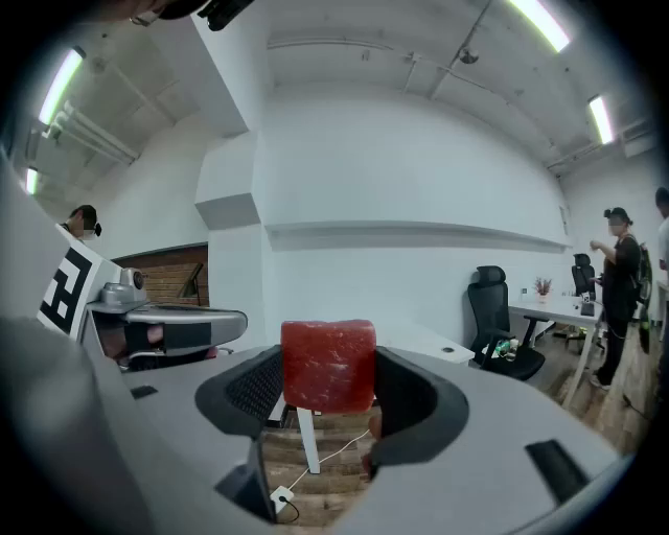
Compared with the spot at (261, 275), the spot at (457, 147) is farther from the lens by 6 inches.
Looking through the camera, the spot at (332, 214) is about 37 inches away.
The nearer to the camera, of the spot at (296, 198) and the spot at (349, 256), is the spot at (296, 198).
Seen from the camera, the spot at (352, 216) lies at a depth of 38 inches.
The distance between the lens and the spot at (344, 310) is 43 inches.
